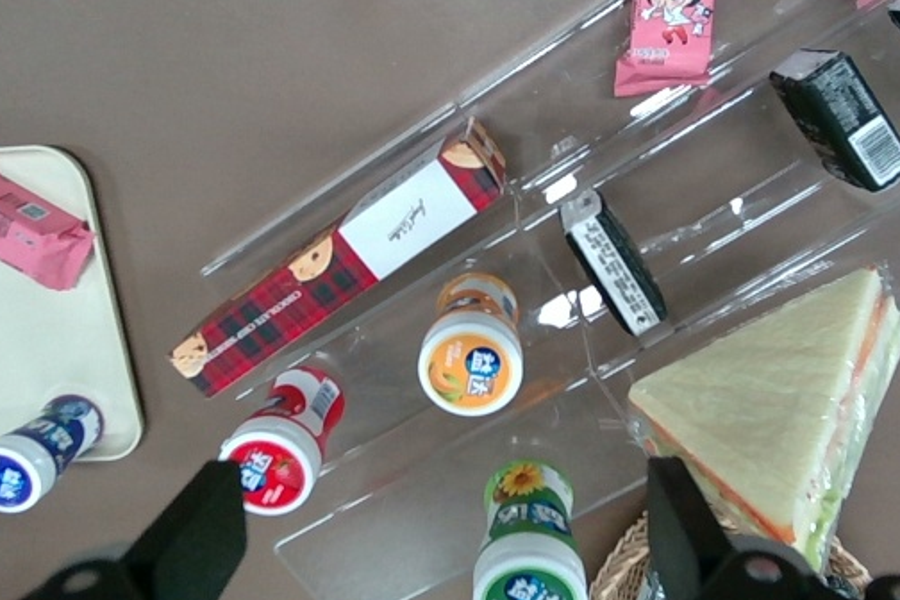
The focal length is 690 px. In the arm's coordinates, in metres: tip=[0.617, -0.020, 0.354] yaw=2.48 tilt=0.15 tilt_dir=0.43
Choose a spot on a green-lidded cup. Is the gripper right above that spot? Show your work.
Green-lidded cup: pixel (527, 574)
Going straight down, the gripper lands at: (516, 174)
Offset right in the image ≈ 0.012 m
Offset up in the image ≈ -0.147 m
Image right, in the arm's axes = (cos(yaw), sin(yaw)) = (cos(2.48), sin(2.48)) = (-0.789, 0.614)
Image up, in the arm's axes = (-sin(yaw), cos(yaw)) = (-0.614, -0.789)
Move = offset right · image right + offset up · image up = 0.012 · (-0.789, 0.614) + (-0.147) · (-0.614, -0.789) = (0.081, 0.123) m
Target = tip + move = (0.617, -0.020) + (0.081, 0.123) = (0.698, 0.103) m
Distance to move = √(0.081² + 0.123²) = 0.147 m
Lined up (within 0.02 m)? 0.147 ≥ 0.02, so no
